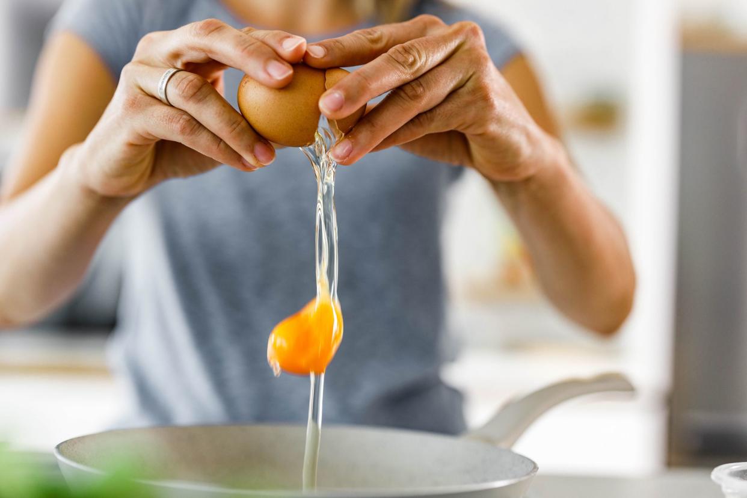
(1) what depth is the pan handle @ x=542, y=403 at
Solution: The range from the camera to the pan handle @ x=542, y=403 is 67.6 cm.
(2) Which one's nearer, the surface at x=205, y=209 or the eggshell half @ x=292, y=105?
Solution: Comparing how far the surface at x=205, y=209 and the eggshell half @ x=292, y=105 are from the camera, the nearer is the eggshell half @ x=292, y=105.
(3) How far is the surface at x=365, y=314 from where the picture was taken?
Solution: The photo places the surface at x=365, y=314 at a depth of 92.9 cm.
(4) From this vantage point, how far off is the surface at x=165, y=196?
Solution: The estimated depth of the surface at x=165, y=196 from the camera is 92.6 cm.
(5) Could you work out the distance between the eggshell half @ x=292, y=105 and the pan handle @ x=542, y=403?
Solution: Between the eggshell half @ x=292, y=105 and the pan handle @ x=542, y=403, the distance is 21.5 cm.
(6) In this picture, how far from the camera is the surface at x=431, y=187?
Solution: From the lens, the surface at x=431, y=187 is about 94.2 cm away.
